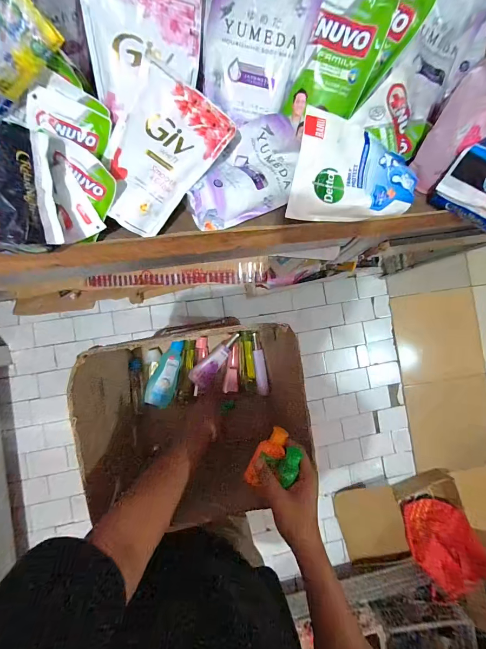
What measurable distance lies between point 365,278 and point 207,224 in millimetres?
1050

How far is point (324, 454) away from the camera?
127.3 cm

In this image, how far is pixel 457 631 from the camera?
3.488 feet

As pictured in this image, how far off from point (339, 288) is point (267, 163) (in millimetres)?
916

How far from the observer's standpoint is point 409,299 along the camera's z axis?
1.945m

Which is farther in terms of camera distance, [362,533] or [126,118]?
[362,533]

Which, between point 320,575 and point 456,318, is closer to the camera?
point 320,575

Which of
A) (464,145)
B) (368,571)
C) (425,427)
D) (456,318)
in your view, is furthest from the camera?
(425,427)

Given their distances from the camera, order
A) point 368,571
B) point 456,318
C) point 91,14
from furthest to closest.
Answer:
point 456,318 > point 368,571 > point 91,14

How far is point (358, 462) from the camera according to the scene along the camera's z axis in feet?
4.160

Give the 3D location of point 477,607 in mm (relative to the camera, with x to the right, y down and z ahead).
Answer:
(893, 1076, 1160)

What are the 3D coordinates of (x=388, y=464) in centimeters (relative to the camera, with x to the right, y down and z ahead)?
(60.3, 58.1, 126.5)

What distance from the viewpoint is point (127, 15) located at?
0.370m

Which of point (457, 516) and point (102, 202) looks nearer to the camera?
point (102, 202)

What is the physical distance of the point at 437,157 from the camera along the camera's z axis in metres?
0.461

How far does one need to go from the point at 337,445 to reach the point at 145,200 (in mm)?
1212

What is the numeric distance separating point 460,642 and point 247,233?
1.563 metres

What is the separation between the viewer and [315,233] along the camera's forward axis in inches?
19.42

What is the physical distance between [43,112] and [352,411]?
1.310 meters

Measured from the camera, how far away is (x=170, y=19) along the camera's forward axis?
1.227ft

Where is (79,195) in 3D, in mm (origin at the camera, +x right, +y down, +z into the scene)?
(-213, -167, 396)

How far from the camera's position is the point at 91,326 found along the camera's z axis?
3.984ft

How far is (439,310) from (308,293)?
91.8cm
